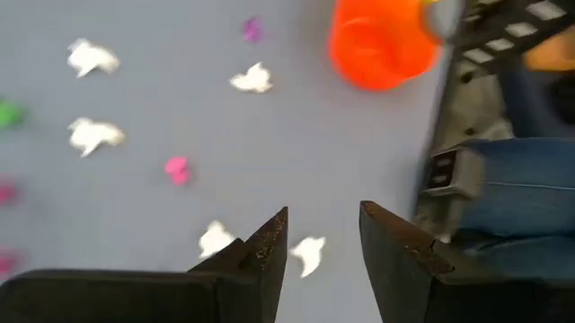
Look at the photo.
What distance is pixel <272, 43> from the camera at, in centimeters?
around 31.0 cm

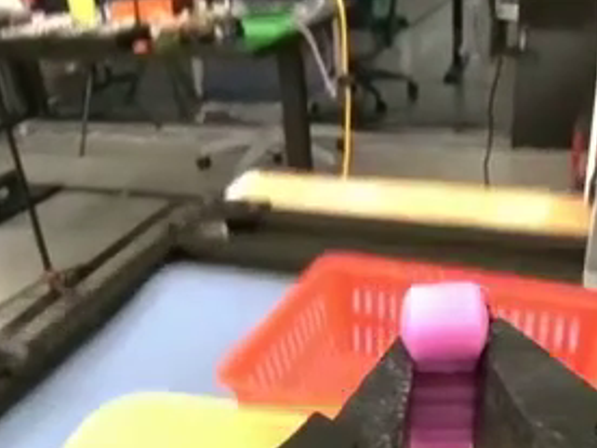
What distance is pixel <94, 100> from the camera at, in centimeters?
around 373.0 cm

